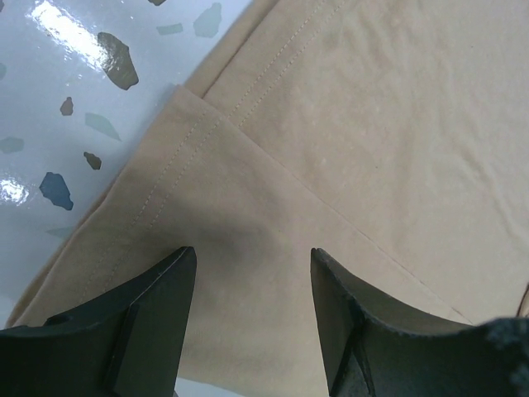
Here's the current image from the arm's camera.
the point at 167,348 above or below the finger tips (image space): below
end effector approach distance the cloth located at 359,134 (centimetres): 7.3
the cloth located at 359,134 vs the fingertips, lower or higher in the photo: higher
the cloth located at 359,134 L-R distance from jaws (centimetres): 6.1 right
